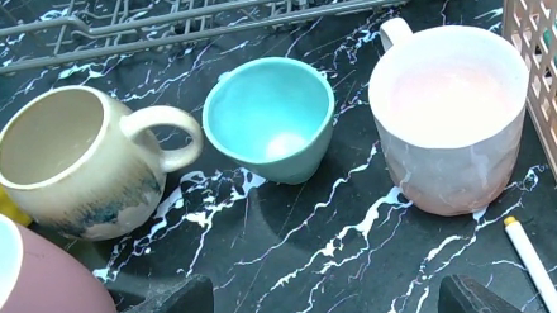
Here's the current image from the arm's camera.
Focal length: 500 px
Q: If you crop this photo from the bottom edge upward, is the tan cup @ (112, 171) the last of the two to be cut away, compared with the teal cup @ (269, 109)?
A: No.
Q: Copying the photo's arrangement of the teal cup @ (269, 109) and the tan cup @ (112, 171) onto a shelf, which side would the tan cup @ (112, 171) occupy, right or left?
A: Left.
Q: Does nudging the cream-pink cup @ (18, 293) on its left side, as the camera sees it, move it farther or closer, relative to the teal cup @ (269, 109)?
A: Closer.
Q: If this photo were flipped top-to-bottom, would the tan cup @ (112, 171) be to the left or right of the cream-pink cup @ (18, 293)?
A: Right.
